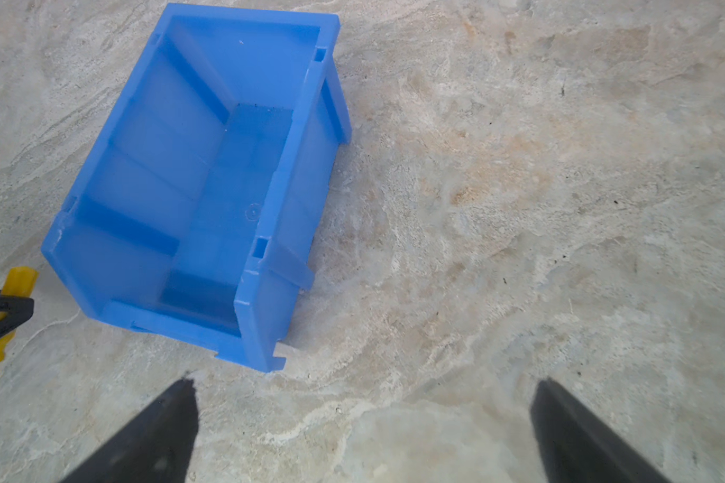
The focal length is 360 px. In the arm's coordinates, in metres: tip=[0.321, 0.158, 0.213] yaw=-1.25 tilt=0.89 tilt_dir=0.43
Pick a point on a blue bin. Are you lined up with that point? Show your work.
Blue bin: pixel (182, 233)
Where the gripper would land if it went straight down: (401, 373)
Gap right in the picture ≈ -0.204 m
Gap up in the picture ≈ 0.115 m
Picture right, in the arm's axes = (cos(yaw), sin(yaw)) = (cos(-1.25), sin(-1.25)) = (0.315, -0.949)
Picture up, in the arm's axes = (-sin(yaw), cos(yaw)) = (0.949, 0.315)
Move = gap right × picture right + gap up × picture up = -0.204 × (0.315, -0.949) + 0.115 × (0.949, 0.315) = (0.045, 0.230) m
New position = tip + move = (0.321, 0.158) + (0.045, 0.230) = (0.366, 0.388) m
Distance to move = √(0.045² + 0.230²) = 0.234 m
Lined up (within 0.02 m)? 0.234 ≥ 0.02, so no
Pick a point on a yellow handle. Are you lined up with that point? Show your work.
Yellow handle: pixel (20, 281)
Where the gripper would land if it went straight down: (401, 373)
Gap right in the picture ≈ -0.291 m
Gap up in the picture ≈ 0.063 m
Picture right, in the arm's axes = (cos(yaw), sin(yaw)) = (cos(-1.25), sin(-1.25)) = (0.315, -0.949)
Picture up, in the arm's axes = (-sin(yaw), cos(yaw)) = (0.949, 0.315)
Move = gap right × picture right + gap up × picture up = -0.291 × (0.315, -0.949) + 0.063 × (0.949, 0.315) = (-0.032, 0.296) m
New position = tip + move = (0.321, 0.158) + (-0.032, 0.296) = (0.289, 0.454) m
Distance to move = √((-0.032)² + 0.296²) = 0.298 m
Lined up (within 0.02 m)? 0.298 ≥ 0.02, so no
